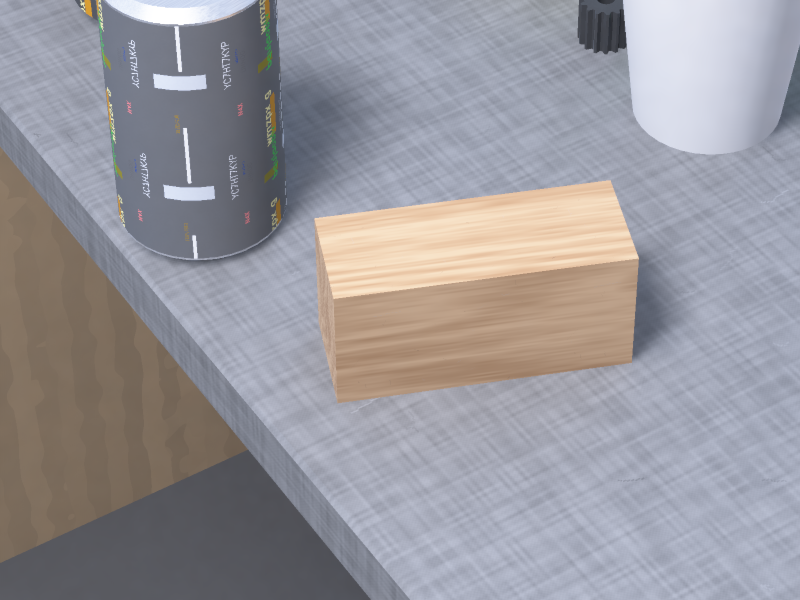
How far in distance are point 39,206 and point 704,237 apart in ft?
3.145

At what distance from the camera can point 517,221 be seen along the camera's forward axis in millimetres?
989

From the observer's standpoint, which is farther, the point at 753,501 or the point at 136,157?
the point at 136,157

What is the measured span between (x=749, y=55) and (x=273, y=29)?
0.189m

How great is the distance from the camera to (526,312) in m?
0.982

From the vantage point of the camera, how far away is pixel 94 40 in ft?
3.784

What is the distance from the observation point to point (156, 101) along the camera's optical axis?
995mm

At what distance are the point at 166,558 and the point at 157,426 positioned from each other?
10.4 centimetres

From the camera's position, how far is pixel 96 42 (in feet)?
3.780

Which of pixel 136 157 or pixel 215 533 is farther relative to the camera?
pixel 215 533

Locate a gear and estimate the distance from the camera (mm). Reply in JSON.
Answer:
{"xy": [601, 25], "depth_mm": 1135}

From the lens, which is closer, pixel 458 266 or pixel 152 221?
pixel 458 266

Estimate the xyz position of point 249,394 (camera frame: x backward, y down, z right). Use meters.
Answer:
(-1.000, 0.035, -0.055)

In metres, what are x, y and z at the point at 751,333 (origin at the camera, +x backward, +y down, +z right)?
(-1.021, 0.013, 0.131)

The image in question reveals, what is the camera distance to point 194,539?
2163 millimetres

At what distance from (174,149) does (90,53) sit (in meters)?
0.153

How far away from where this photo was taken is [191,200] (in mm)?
1026

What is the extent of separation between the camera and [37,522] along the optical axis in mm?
2143
